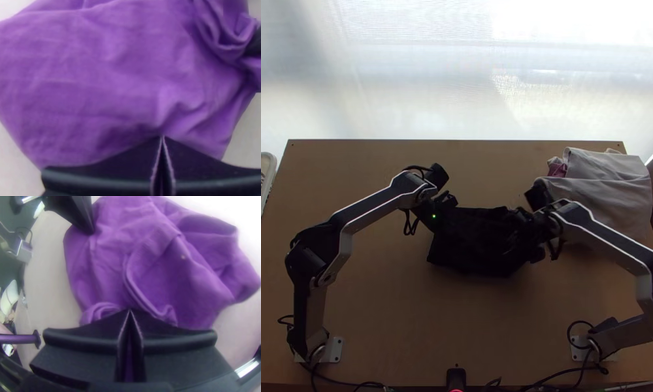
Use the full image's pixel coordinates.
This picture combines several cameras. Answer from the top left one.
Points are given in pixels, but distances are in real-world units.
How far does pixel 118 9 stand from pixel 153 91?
56 millimetres

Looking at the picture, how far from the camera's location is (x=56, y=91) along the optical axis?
0.300ft

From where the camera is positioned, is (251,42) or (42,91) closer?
(42,91)

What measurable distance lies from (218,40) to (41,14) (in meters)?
0.127

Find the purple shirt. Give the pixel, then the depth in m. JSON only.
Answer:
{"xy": [96, 76], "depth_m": 0.098}

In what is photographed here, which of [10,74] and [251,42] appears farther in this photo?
[251,42]

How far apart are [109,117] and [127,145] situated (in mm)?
21

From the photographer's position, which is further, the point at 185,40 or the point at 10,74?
the point at 185,40

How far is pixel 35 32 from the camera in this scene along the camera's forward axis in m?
0.089

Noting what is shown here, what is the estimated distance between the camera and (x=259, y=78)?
0.429ft

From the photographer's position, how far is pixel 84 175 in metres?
0.043

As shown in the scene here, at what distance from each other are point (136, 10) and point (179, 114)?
0.072m

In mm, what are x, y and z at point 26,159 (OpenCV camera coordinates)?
(-79, 45, 111)

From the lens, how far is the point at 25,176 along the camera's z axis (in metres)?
0.110

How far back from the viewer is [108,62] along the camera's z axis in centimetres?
10.0

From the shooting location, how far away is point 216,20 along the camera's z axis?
4.39 inches

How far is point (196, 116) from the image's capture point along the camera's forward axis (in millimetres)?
114

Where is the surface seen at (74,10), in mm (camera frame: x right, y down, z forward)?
(-37, -53, 97)
